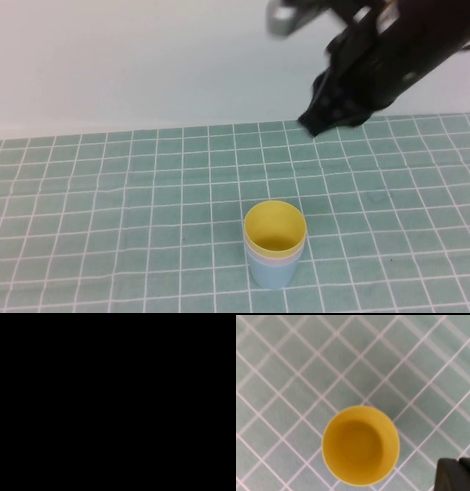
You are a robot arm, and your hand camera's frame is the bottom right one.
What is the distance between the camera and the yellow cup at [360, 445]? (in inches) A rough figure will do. 15 in
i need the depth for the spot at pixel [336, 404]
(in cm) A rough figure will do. 40 cm
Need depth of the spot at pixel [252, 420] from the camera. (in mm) 402 mm
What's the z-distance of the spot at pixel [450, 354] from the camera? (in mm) 412 mm
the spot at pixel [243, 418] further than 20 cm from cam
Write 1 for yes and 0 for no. 1
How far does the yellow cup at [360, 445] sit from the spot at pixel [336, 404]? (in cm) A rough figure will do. 7 cm
